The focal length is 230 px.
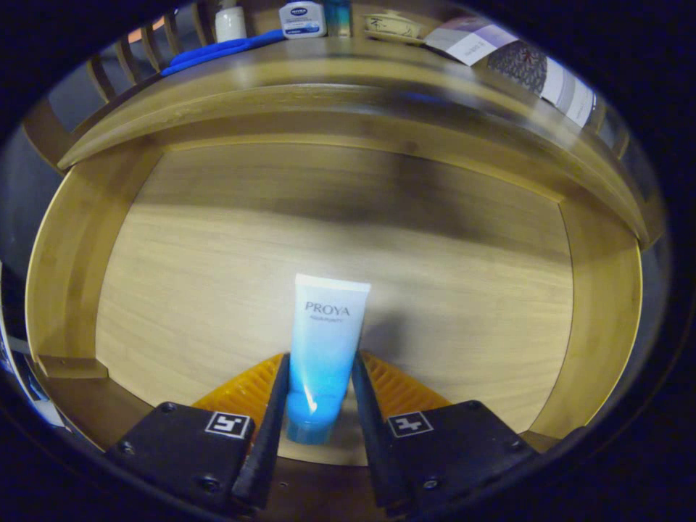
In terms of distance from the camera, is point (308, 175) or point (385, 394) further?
point (308, 175)

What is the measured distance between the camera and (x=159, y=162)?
193 mm

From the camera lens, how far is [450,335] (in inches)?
5.76

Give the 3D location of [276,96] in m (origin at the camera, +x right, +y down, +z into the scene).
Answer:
(-0.025, -0.073, 0.064)

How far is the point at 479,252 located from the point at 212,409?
20.8cm

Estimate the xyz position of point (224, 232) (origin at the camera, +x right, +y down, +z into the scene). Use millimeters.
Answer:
(-97, -27, 166)

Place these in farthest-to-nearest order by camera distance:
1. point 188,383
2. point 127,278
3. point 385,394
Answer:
point 127,278 > point 188,383 > point 385,394

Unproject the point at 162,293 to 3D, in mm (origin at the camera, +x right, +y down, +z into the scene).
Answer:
(-152, 31, 145)

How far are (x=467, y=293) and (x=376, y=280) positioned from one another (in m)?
0.072

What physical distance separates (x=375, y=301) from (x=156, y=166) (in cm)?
30.5

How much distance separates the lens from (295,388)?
4.39 inches

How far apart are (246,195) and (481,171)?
226 millimetres

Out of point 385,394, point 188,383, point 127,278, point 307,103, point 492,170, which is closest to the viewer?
point 307,103

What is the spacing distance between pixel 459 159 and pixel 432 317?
6.52 inches

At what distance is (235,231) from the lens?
0.166m

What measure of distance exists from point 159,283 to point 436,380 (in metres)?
0.234

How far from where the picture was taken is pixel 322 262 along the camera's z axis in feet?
0.527

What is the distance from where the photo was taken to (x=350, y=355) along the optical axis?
0.118 meters

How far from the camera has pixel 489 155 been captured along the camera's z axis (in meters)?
0.164

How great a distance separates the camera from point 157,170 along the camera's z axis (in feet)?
0.620

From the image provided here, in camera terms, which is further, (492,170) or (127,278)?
(492,170)

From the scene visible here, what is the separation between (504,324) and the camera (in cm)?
14.9

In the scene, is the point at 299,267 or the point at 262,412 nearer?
the point at 262,412
